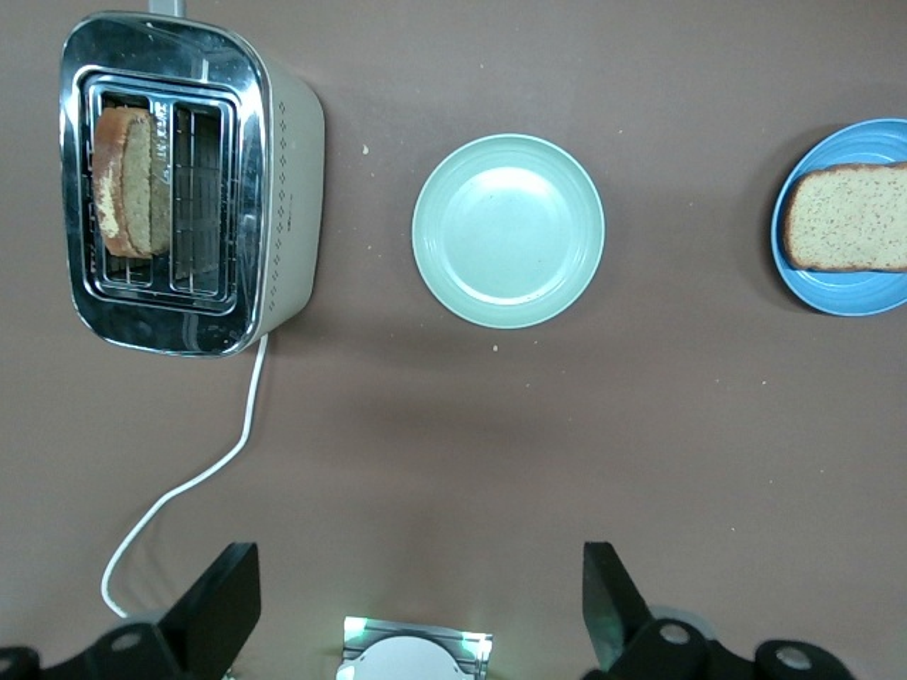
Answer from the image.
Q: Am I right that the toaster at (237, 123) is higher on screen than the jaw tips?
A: Yes
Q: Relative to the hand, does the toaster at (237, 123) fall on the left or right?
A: Left
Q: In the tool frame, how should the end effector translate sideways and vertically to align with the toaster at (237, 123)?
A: Left by 15.0 centimetres and up by 20.2 centimetres
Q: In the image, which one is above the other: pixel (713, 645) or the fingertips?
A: The fingertips
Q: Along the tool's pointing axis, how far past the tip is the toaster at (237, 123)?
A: 24.9 centimetres
